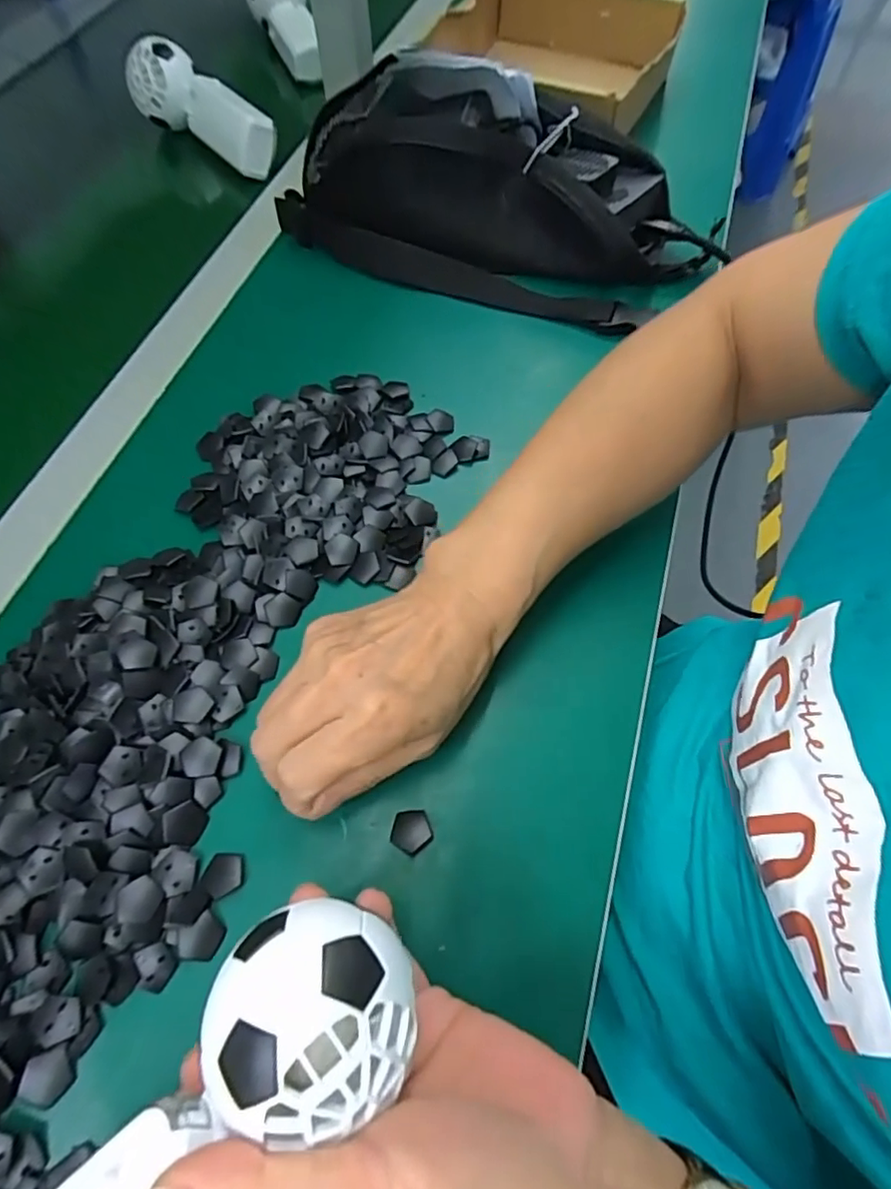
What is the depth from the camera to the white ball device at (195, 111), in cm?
50.7
